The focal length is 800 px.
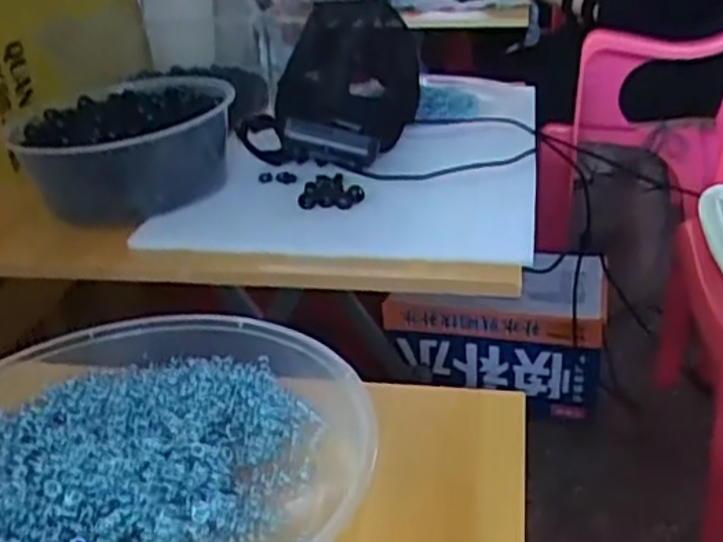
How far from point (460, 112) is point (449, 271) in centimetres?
37.5

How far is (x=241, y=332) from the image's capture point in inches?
18.73

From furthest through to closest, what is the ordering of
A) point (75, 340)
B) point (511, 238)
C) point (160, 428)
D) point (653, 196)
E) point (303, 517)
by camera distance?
1. point (653, 196)
2. point (511, 238)
3. point (75, 340)
4. point (160, 428)
5. point (303, 517)

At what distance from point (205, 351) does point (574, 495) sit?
2.554 ft

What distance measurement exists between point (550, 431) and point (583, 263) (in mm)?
266

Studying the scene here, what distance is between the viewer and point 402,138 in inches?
36.68

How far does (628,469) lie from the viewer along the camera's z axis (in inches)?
44.93

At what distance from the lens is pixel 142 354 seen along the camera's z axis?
48.1 centimetres

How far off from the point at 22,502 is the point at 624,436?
1.003 metres

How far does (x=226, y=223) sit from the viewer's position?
853 mm

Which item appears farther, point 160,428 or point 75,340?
point 75,340

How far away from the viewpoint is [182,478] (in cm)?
38.1

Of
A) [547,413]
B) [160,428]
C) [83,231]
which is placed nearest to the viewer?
[160,428]

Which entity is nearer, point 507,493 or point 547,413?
point 507,493

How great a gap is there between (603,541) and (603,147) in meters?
0.827

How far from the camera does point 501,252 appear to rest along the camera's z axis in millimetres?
1018

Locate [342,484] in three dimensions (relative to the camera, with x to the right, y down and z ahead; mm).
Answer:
(-9, 104, 390)

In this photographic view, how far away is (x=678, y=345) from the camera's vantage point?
1.280m

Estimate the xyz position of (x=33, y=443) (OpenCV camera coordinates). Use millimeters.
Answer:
(-164, 87, 405)

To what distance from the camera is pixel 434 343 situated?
1.236m

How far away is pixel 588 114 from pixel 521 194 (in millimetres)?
638

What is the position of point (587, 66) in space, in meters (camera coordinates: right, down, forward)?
(0.389, -0.352, 1.370)

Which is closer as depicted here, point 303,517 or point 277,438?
point 303,517
